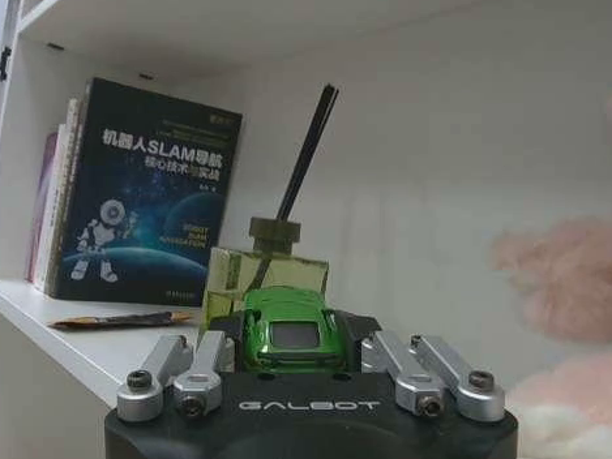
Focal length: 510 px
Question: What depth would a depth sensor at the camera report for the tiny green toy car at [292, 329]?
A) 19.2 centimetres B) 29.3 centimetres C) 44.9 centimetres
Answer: A

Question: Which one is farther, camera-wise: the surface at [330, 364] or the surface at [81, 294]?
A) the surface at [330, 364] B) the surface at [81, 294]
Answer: B

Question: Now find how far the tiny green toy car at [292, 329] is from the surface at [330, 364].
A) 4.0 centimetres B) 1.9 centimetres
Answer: B

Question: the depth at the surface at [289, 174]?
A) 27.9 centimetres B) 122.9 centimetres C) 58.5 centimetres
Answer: C

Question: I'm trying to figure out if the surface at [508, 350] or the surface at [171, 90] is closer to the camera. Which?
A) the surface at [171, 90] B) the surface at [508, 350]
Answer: B

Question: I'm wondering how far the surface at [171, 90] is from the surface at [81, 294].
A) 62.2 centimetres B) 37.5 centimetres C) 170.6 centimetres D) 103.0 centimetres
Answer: B

